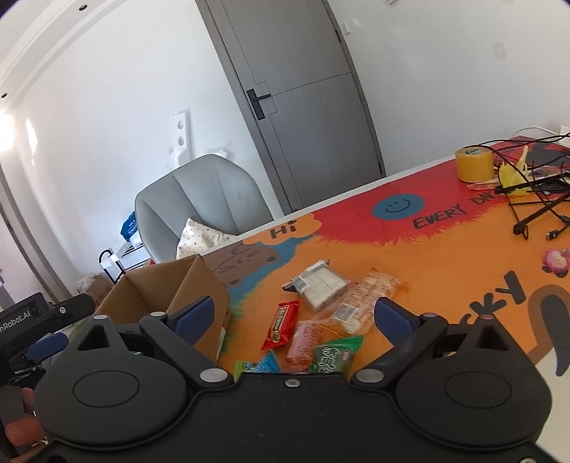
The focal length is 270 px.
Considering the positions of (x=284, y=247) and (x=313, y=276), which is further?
(x=284, y=247)

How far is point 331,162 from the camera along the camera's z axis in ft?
6.304

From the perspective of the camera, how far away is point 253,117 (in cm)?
171.0

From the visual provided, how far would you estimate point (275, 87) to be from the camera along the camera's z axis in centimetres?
163.5

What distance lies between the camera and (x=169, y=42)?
1366 mm

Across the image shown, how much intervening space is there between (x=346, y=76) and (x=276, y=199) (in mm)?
1068

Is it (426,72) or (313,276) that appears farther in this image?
(426,72)

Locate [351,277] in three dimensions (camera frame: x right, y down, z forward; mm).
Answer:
(75, 54, 330)

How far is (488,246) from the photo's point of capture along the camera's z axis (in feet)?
0.888

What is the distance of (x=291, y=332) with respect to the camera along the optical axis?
0.277m

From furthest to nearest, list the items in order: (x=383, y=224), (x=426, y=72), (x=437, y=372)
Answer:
(x=426, y=72) > (x=383, y=224) > (x=437, y=372)

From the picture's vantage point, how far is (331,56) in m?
1.560

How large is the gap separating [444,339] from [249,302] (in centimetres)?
31.2

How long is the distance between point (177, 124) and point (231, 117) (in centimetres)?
38.7

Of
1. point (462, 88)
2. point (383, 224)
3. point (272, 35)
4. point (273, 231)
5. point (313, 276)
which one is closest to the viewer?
point (313, 276)

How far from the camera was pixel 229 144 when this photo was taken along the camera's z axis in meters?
1.781

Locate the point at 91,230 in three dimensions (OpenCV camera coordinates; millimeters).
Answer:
(-1838, -40, 1917)

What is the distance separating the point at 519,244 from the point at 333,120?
1.750 metres

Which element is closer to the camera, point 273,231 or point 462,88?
point 273,231

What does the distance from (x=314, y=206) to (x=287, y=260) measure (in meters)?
0.183

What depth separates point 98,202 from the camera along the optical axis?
1.818m

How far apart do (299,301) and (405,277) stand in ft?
0.437

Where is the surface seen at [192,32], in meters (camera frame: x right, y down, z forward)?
(-0.703, -1.420, 1.362)
